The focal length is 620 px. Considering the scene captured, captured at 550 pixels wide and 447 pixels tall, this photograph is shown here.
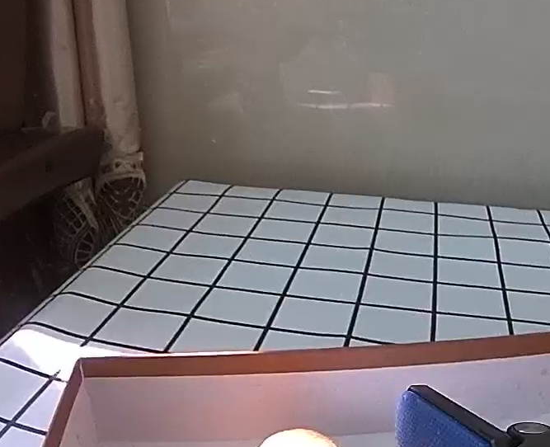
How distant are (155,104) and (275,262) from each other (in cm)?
26.4

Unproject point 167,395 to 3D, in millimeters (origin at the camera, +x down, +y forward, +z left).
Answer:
(72, 247, 44)

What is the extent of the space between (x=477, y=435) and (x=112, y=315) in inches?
11.64

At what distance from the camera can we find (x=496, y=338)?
0.839ft

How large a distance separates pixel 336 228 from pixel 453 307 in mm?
140

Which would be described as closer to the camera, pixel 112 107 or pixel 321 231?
pixel 321 231

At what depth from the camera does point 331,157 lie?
58.9 cm

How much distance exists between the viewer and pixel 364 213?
51.7 centimetres

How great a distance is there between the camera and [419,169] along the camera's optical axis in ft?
1.871

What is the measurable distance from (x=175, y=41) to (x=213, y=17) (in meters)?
0.047

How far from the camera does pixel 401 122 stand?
56.0 centimetres

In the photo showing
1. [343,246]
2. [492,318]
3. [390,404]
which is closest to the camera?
[390,404]

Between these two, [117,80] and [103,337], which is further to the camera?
[117,80]

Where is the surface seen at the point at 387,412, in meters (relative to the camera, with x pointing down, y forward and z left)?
(0.082, 0.258, -0.051)

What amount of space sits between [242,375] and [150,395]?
39mm

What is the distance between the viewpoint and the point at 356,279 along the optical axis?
409 mm

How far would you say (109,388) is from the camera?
0.244 metres

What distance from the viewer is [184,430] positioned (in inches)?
9.97

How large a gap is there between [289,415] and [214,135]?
1.318ft

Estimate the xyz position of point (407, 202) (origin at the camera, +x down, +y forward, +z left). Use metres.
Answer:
(-0.019, 0.536, -0.117)

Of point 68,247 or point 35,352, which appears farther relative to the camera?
point 68,247

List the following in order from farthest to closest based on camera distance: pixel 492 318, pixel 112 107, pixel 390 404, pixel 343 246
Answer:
1. pixel 112 107
2. pixel 343 246
3. pixel 492 318
4. pixel 390 404

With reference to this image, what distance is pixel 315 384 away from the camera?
251 millimetres
